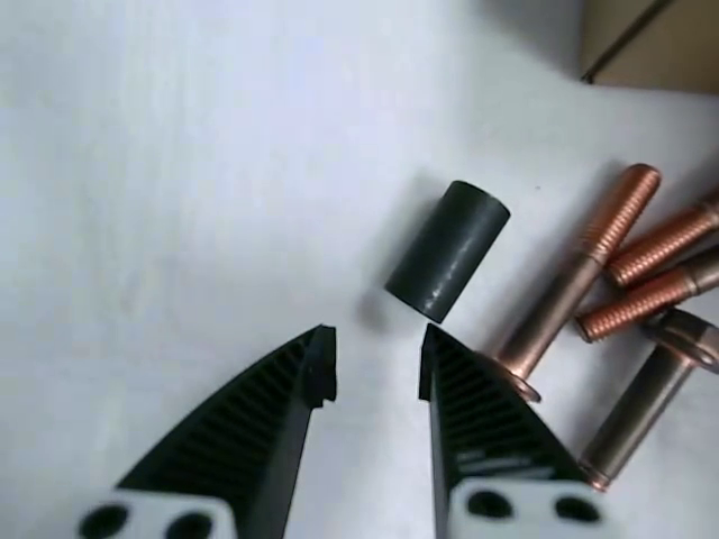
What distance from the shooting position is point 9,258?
0.15 metres

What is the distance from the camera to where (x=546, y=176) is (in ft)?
0.48

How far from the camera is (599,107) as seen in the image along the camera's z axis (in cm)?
14.7

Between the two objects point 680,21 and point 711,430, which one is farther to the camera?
point 711,430

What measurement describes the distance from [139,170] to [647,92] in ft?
0.49

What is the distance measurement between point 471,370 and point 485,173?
2.48 inches

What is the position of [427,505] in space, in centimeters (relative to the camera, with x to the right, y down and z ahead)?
(1.9, 6.6, 14.2)

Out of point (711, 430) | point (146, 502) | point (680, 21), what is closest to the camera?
point (146, 502)

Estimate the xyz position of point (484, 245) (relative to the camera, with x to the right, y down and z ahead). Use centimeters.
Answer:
(3.2, -0.6, 13.2)

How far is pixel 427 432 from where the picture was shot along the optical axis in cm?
14.4

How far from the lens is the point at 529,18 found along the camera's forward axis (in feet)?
0.49

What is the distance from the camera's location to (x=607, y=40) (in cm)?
13.1

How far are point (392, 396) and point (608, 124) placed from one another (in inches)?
3.93

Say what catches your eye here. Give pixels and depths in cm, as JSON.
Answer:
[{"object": "loose sleeve", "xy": [448, 250], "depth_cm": 13.0}]

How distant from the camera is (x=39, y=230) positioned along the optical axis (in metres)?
0.15

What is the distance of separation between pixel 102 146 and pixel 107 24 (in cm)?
3.9

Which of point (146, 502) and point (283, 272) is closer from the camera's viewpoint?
point (146, 502)

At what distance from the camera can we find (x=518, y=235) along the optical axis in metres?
0.15
